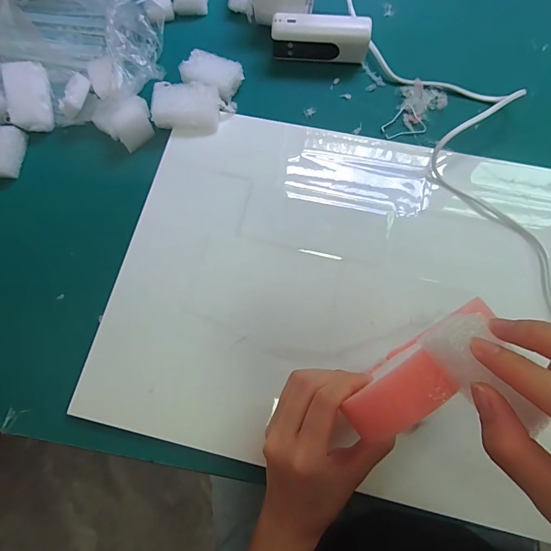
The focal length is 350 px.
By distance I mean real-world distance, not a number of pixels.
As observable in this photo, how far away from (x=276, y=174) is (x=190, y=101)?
0.110 meters

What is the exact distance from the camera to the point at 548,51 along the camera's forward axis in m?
0.369

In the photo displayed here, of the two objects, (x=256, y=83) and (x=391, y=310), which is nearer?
(x=391, y=310)

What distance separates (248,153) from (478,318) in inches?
9.90

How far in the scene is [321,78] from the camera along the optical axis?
1.214 feet

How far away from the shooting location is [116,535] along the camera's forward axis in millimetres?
919

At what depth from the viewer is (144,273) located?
303 millimetres

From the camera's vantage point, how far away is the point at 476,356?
14.9 cm

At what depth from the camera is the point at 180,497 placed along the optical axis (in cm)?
91.1

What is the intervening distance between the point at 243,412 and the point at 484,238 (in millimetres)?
247

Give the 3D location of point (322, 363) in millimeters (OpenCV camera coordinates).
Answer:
(37, 70, 280)

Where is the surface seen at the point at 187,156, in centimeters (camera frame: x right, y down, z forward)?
(-8.3, -11.2, 33.4)

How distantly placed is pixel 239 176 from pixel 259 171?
0.062ft

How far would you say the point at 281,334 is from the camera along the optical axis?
28.9 centimetres

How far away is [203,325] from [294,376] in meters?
0.096

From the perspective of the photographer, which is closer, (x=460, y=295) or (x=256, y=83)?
(x=460, y=295)

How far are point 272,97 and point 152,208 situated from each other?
170 millimetres

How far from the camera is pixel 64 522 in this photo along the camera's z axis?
921mm

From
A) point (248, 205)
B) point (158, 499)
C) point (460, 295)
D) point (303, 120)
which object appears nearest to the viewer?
point (460, 295)

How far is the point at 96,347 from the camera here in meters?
0.289

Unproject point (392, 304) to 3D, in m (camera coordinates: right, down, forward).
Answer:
(0.097, 0.024, 0.291)

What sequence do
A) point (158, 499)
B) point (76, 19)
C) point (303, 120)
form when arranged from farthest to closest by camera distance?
point (158, 499)
point (76, 19)
point (303, 120)
